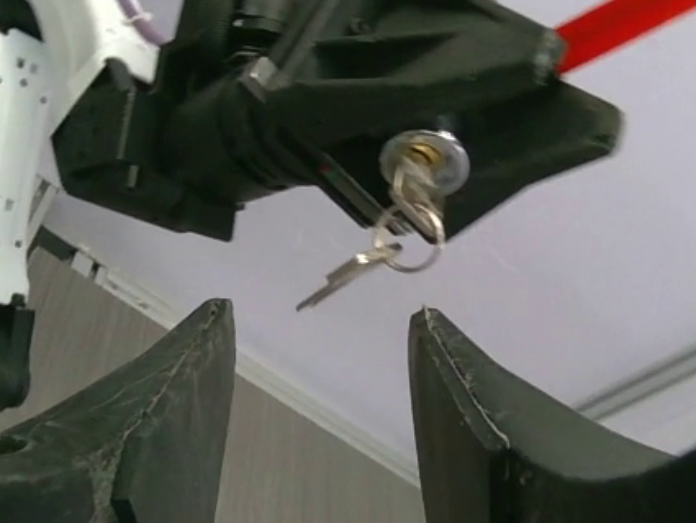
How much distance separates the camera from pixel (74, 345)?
67.6 cm
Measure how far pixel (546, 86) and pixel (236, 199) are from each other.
16.9 cm
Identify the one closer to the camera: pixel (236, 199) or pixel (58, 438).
Pixel (58, 438)
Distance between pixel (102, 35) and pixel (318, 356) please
62.1 cm
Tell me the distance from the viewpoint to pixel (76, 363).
66.5 cm
